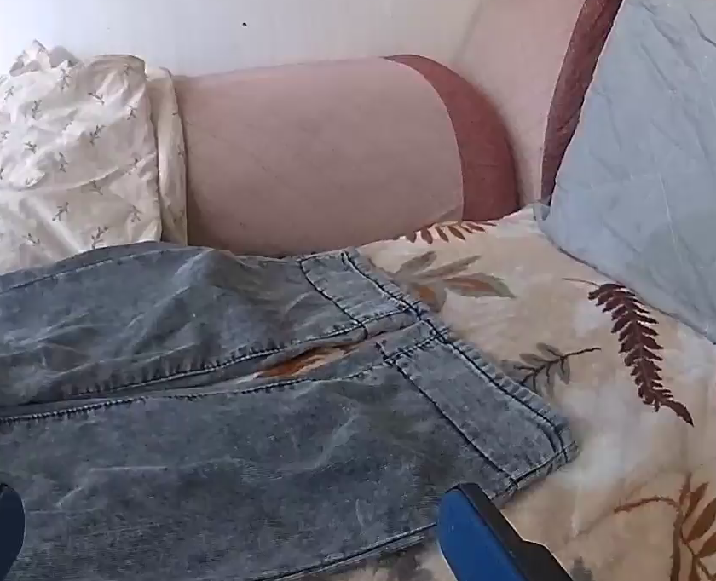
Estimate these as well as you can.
Q1. Please determine whether the spot at pixel <493, 38> is closer to the camera than the spot at pixel <153, 261>. Answer yes or no.
A1. no

Q2. Give a pixel on the jeans, and its distance along the optical axis in inches.
A2. <160, 417>, 12 in

Q3. Can you tell how far the spot at pixel <295, 341> is from the camera? Roughly is fine. Tell me briefly.
A3. About 16 in.

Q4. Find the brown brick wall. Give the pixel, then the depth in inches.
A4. This photo doesn't show any brown brick wall.

